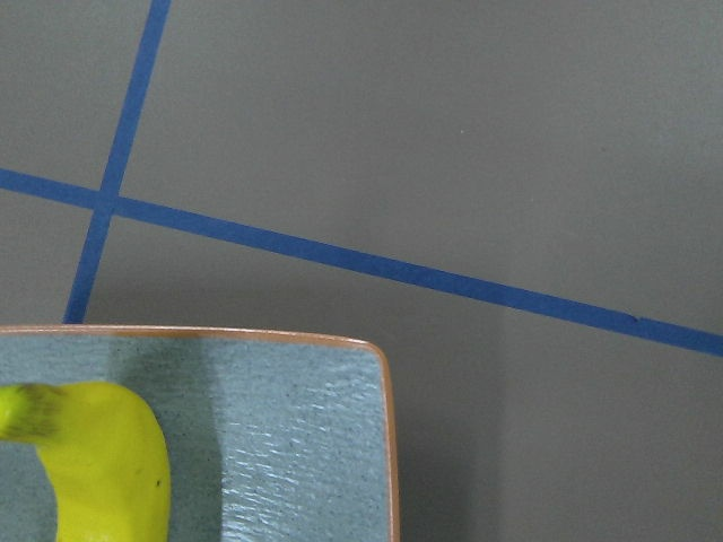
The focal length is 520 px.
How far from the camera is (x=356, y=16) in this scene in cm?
27.4

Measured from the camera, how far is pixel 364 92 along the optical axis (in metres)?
0.271

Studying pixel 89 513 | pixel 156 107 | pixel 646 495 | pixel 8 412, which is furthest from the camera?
pixel 156 107

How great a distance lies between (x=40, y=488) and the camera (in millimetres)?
226

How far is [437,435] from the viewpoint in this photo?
0.257 meters

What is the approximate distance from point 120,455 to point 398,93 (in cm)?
20.8

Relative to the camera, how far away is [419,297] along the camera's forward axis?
26.2 centimetres

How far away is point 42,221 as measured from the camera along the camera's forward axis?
0.273 meters

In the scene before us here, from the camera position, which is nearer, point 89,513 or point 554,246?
point 89,513

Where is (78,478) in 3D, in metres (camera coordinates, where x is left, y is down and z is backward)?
(0.097, 0.071, -0.180)

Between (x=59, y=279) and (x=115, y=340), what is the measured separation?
9.0cm

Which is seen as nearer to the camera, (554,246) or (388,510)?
(388,510)

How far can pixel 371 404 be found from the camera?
0.196 metres

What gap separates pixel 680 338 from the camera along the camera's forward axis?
0.840ft

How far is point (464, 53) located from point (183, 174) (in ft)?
0.519

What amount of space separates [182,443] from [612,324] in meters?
0.208

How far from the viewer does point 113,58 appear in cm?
27.8

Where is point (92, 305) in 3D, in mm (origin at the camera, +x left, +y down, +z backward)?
(138, 17, -268)

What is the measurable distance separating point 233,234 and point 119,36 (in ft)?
0.408

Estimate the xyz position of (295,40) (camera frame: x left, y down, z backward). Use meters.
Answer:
(0.035, -0.122, -0.275)

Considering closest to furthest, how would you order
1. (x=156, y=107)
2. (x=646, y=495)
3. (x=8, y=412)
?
(x=8, y=412) → (x=646, y=495) → (x=156, y=107)

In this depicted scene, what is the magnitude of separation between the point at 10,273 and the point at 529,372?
10.59 inches

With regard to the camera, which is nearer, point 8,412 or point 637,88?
point 8,412
